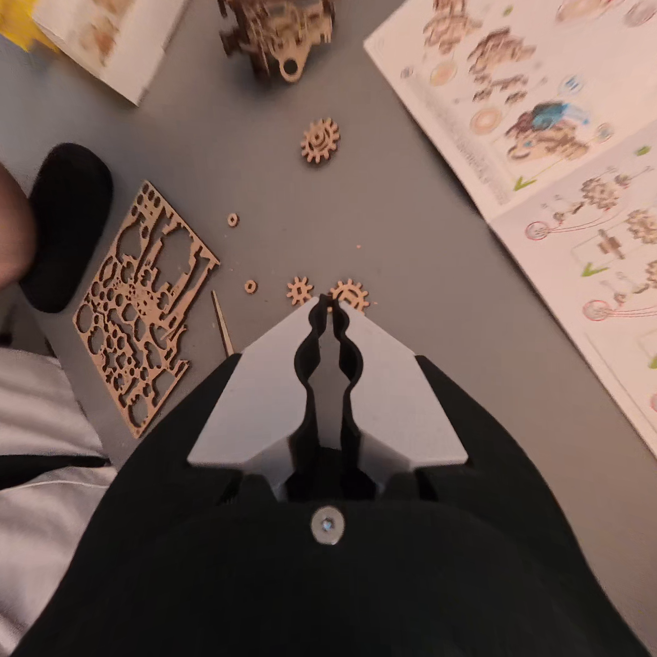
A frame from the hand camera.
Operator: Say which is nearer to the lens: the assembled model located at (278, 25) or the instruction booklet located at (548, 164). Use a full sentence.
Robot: The assembled model located at (278, 25) and the instruction booklet located at (548, 164) differ in depth, and the closer of them is the instruction booklet.
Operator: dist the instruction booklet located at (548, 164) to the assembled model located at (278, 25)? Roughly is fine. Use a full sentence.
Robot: As the crow flies, the instruction booklet located at (548, 164) to the assembled model located at (278, 25) is 187 mm.
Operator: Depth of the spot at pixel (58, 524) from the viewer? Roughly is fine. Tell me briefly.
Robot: The depth of the spot at pixel (58, 524) is 251 mm.
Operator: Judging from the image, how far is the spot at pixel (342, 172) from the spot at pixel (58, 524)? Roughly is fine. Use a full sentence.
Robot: As the crow flies, the spot at pixel (342, 172) to the spot at pixel (58, 524) is 362 mm.
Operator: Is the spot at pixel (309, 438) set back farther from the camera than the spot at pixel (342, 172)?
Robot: nope
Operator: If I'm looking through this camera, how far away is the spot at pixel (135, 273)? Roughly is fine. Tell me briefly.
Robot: The depth of the spot at pixel (135, 273) is 281 mm.
